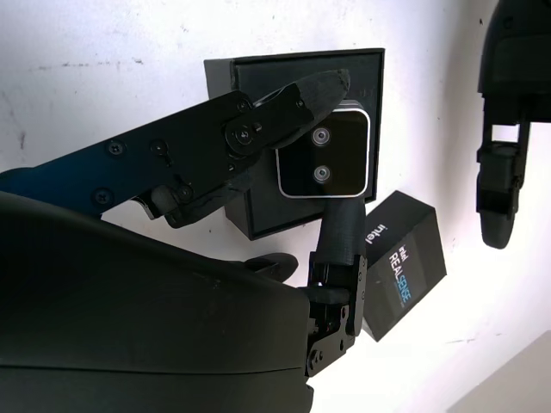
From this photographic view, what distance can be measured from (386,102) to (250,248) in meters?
0.14

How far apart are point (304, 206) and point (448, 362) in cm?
49.4

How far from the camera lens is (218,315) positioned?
0.226 ft

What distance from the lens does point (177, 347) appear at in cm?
6.3

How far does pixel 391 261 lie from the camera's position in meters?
0.26

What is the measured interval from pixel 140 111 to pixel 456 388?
0.70 m

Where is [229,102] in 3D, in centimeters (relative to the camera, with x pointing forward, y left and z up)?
(8.8, 1.4, 2.7)

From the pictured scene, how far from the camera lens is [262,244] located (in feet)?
0.78

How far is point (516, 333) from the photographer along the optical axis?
2.158 feet

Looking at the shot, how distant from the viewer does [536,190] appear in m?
0.43

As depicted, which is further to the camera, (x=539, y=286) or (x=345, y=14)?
(x=539, y=286)

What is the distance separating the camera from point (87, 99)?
15.2cm

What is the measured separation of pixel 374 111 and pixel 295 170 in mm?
66

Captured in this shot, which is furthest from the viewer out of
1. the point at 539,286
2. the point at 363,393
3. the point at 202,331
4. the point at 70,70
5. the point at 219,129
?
the point at 539,286

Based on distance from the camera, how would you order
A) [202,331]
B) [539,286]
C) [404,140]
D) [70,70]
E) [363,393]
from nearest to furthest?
[202,331] < [70,70] < [404,140] < [363,393] < [539,286]

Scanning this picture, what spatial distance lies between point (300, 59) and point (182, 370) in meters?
0.14

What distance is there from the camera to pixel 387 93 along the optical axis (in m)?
0.24

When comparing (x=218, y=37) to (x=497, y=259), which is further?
(x=497, y=259)

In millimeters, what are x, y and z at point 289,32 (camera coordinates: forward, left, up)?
(186, -4, 97)

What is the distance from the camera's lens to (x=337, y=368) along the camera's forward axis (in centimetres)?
36.1

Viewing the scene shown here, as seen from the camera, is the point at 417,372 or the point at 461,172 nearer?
the point at 461,172

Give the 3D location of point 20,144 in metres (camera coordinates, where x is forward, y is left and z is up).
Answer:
(0.147, 0.115, 0.028)

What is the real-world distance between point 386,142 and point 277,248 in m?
0.12
